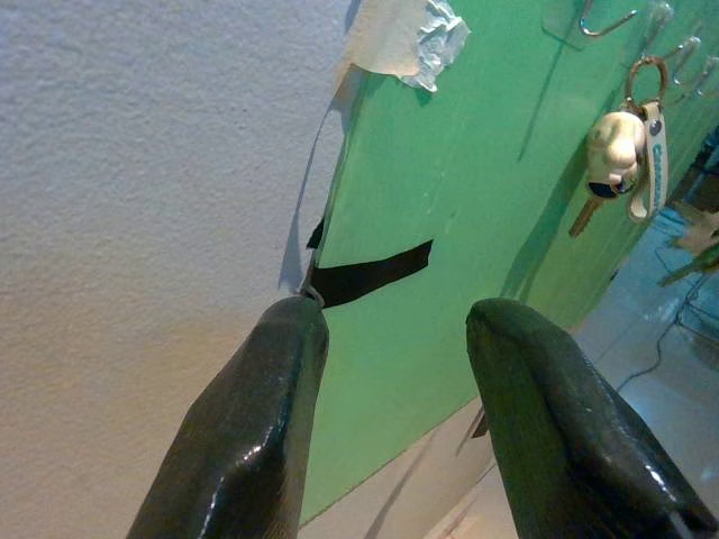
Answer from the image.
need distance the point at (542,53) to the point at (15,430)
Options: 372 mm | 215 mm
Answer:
215 mm
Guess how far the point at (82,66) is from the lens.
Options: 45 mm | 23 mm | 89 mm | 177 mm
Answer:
89 mm
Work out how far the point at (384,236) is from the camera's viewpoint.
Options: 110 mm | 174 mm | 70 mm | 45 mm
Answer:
174 mm
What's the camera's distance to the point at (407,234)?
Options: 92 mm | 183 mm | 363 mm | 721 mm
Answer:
183 mm
